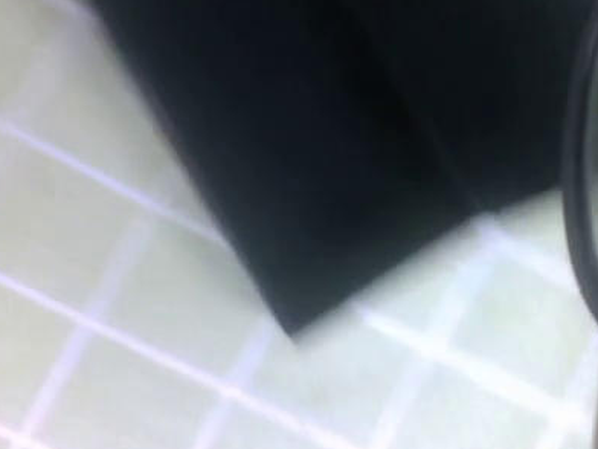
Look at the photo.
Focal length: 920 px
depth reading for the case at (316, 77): 26.8 cm
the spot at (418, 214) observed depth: 27.2 cm
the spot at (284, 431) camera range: 28.4 cm
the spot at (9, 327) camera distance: 28.3 cm
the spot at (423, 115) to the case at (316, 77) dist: 3.3 cm
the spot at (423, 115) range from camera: 27.0 cm
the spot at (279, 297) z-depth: 27.3 cm
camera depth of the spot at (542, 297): 28.4 cm
